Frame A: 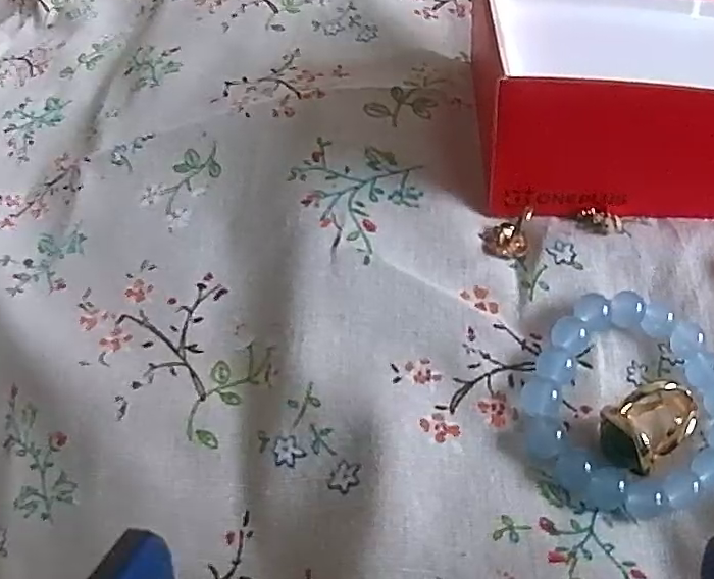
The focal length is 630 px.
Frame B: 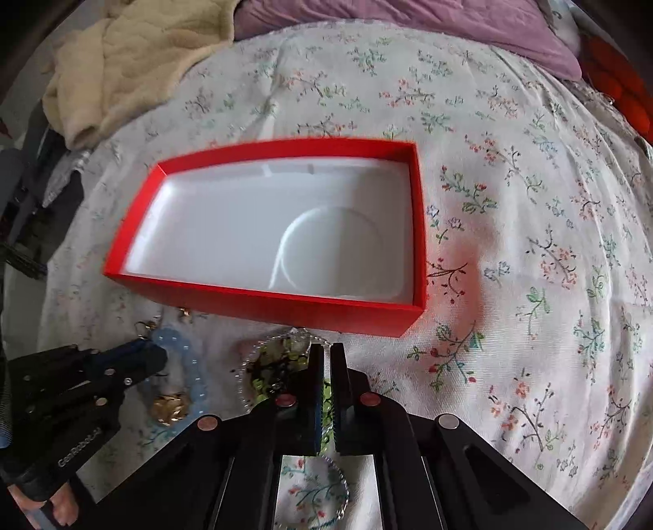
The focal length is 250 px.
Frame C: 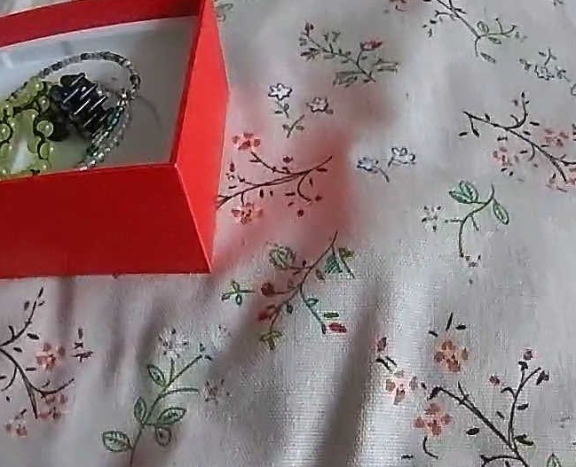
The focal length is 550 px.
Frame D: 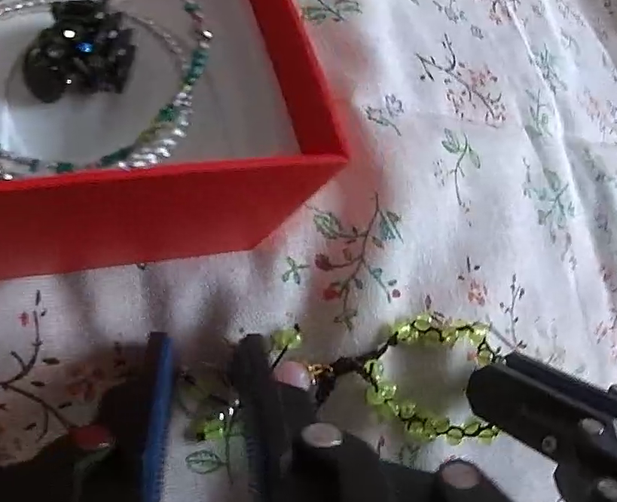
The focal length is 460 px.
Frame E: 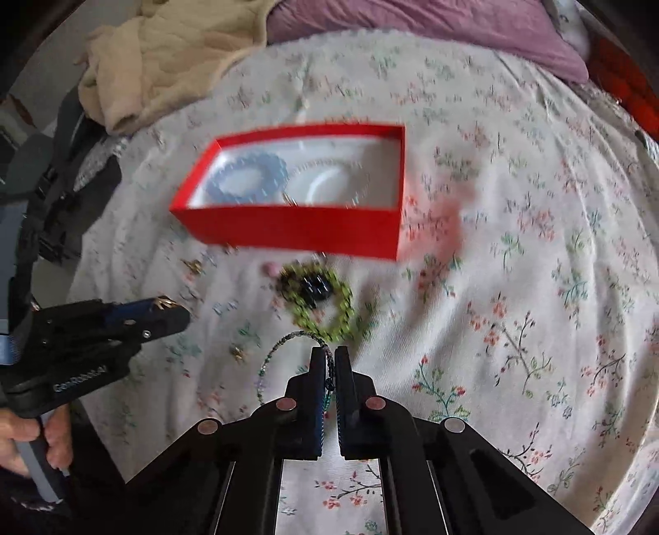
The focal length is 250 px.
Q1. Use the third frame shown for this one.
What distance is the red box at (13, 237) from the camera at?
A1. 16.3 cm

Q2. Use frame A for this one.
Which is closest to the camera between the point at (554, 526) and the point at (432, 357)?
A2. the point at (554, 526)

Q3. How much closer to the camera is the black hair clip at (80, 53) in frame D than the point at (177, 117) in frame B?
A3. 17.0 cm

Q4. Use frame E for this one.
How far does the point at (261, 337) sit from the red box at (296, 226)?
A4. 8.3 cm

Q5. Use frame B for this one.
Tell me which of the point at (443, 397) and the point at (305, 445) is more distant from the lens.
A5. the point at (443, 397)

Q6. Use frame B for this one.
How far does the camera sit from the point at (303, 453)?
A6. 6.6 cm

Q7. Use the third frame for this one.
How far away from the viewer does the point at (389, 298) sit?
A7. 16.7 cm

